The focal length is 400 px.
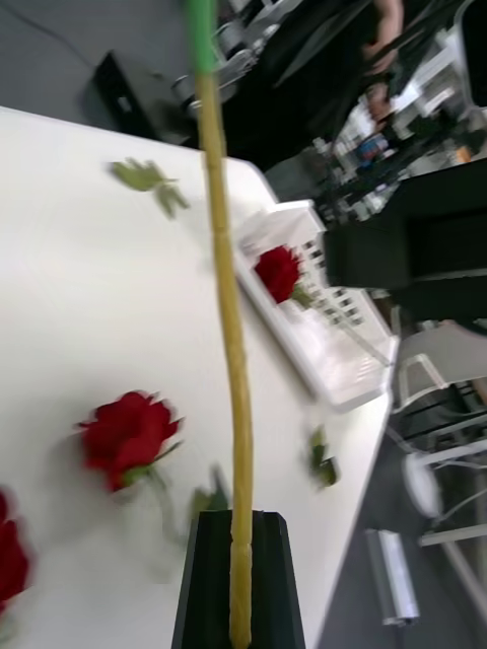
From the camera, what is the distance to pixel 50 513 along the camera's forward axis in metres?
0.307

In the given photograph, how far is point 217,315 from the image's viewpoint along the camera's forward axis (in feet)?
1.997

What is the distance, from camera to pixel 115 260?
0.497 m

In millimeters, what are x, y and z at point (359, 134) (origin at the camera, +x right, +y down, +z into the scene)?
(884, -1426, 2956)

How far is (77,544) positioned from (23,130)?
1.524ft

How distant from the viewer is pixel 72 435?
35.0 cm

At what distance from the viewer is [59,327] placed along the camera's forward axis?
1.283 ft

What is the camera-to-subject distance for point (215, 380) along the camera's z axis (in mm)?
535

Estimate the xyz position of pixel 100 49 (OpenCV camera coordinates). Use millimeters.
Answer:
(-851, -1674, 2384)

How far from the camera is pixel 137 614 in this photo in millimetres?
320

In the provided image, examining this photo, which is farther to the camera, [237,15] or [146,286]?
[237,15]

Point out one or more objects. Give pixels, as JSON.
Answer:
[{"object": "yellowish stem", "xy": [228, 334]}]

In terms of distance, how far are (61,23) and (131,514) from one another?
2.733 meters

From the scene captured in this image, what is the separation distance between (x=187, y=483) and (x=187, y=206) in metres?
0.469

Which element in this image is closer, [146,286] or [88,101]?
[146,286]

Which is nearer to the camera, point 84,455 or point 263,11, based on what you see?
point 84,455

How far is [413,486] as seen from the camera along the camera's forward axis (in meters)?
2.775

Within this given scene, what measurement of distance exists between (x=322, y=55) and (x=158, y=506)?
61.05 inches
